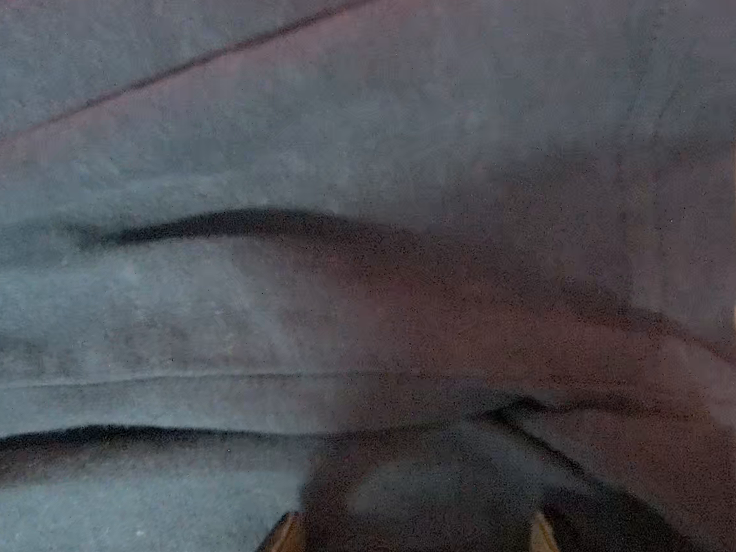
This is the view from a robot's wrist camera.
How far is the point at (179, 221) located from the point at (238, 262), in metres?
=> About 0.016 metres.
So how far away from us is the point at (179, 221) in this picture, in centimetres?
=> About 10.1 centimetres.
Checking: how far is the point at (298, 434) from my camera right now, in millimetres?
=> About 101 millimetres.
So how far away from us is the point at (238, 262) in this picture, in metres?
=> About 0.097 metres.
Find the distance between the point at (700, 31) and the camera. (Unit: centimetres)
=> About 8.4 centimetres.
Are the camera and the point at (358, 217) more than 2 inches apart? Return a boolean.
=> True
